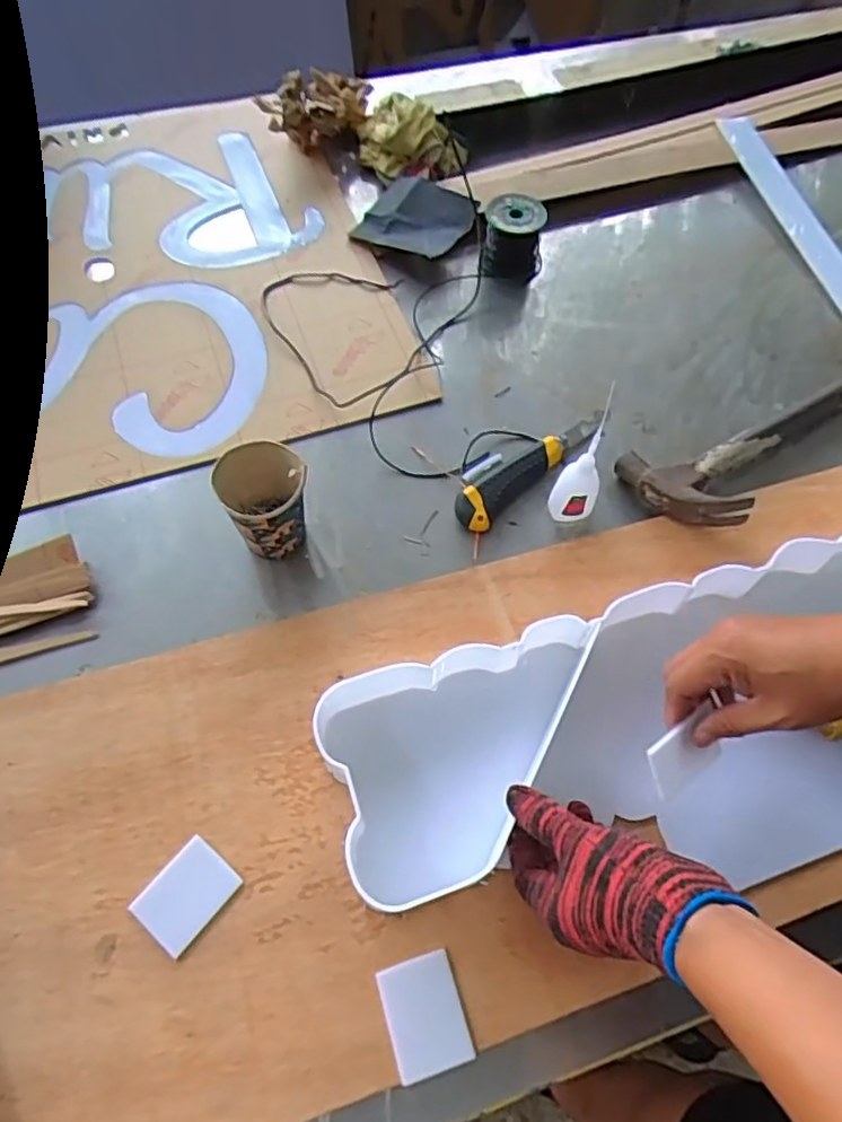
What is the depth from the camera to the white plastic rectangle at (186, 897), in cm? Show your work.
Edge pixels: (222, 857), (150, 935)
Real size across the view ≈ 7.5 cm
Size in pixels = sqrt((222 - 150)^2 + (935 - 857)^2) = 106 px
Focal length ≈ 680 px
Distance = focal length * real size / size in pixels = 680 * 7.5 / 106 = 48.1 cm
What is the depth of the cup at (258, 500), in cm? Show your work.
Edge pixels: (262, 441), (263, 559)
Real size across the view ≈ 10.5 cm
Size in pixels = sqrt((263 - 262)^2 + (559 - 441)^2) = 118 px
Distance = focal length * real size / size in pixels = 680 * 10.5 / 118 = 60.5 cm
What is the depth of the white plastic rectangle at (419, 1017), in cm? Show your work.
Edge pixels: (407, 960), (440, 1074)
Real size across the view ≈ 7.8 cm
Size in pixels = sqrt((440 - 407)^2 + (1074 - 960)^2) = 119 px
Distance = focal length * real size / size in pixels = 680 * 7.8 / 119 = 44.6 cm
